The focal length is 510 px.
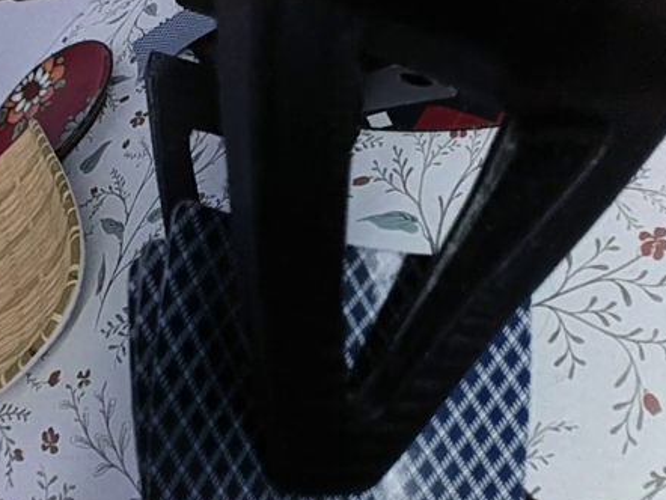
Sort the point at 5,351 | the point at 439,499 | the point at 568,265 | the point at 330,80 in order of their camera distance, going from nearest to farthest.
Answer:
the point at 330,80, the point at 439,499, the point at 568,265, the point at 5,351

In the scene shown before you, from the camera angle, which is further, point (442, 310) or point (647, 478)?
point (647, 478)

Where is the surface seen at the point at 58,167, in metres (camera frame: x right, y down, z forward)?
(-0.185, -0.055, 0.309)

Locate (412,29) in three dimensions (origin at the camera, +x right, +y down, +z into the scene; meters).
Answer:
(0.007, -0.019, 0.042)

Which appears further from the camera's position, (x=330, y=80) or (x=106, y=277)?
(x=106, y=277)

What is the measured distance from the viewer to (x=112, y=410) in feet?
0.849

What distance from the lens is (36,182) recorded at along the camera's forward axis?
0.331 meters

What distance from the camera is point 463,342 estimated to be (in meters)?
0.063

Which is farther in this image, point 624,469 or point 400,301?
point 624,469

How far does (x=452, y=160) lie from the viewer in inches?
10.44

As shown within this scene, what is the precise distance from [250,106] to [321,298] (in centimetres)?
2.1

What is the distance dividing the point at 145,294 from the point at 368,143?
0.768ft

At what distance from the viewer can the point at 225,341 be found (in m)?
0.068

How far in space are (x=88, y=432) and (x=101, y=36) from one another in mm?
376

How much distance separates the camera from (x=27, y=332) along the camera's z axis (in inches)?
11.40

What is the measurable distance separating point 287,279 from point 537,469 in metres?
0.185

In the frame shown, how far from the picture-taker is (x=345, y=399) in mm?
61

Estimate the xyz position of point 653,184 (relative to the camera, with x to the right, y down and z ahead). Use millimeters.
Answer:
(163, -34, 225)

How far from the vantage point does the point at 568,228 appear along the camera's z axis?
0.196 feet

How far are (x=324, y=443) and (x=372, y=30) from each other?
4.9 centimetres

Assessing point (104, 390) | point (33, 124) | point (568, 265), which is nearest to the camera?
point (568, 265)

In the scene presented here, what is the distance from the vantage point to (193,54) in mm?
374

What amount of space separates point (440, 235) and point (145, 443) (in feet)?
0.669
